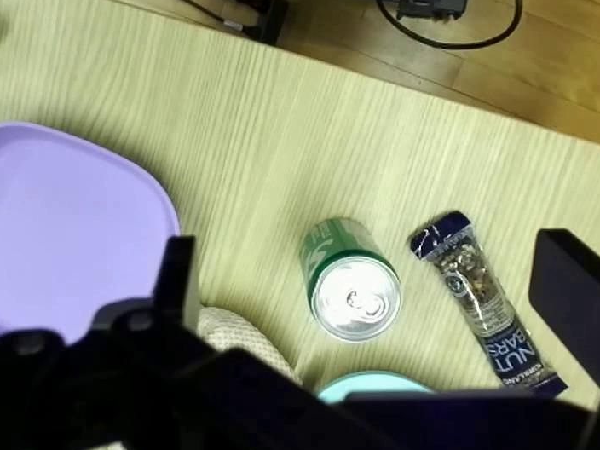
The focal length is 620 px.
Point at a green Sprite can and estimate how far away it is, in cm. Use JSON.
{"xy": [354, 291], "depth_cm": 36.9}
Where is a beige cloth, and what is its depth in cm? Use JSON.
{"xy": [226, 331], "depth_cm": 43.8}
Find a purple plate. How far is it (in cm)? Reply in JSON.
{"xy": [51, 221], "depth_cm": 47.9}
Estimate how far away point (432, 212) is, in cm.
46.4
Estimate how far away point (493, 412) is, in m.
0.090
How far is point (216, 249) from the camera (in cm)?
47.8
